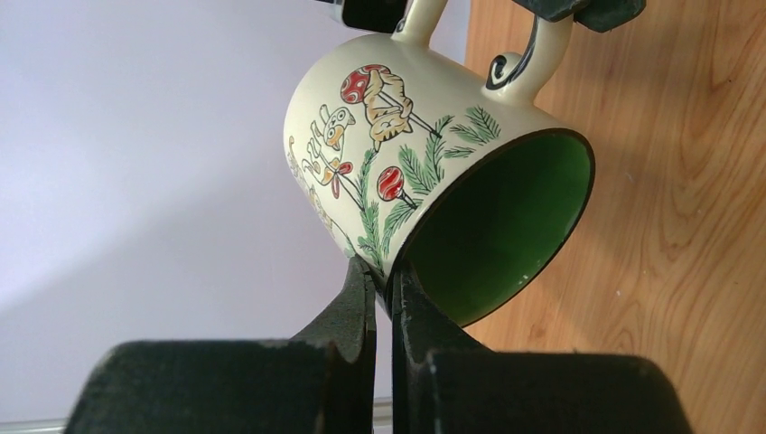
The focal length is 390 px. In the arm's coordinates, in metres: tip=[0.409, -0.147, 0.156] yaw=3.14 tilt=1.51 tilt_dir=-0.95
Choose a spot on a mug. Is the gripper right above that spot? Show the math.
Mug: pixel (443, 172)
Spot straight below the gripper: (707, 267)
Offset right in the picture ≈ 0.039 m (measured parallel to the ground, though from here the point appears left of the landing spot)
Offset up in the picture ≈ 0.029 m
Picture right, in the arm's axes = (cos(yaw), sin(yaw)) = (cos(3.14), sin(3.14)) = (-1.000, 0.002)
Picture up, in the arm's axes = (-sin(yaw), cos(yaw)) = (-0.002, -1.000)
Move = offset right × picture right + offset up × picture up = 0.039 × (-1.000, 0.002) + 0.029 × (-0.002, -1.000) = (-0.039, -0.029) m
New position = tip + move = (0.409, -0.147) + (-0.039, -0.029) = (0.370, -0.176) m
Length of the move = √((-0.039)² + (-0.029)²) = 0.049 m
Lined up (within 0.02 m)? 0.049 ≥ 0.02, so no
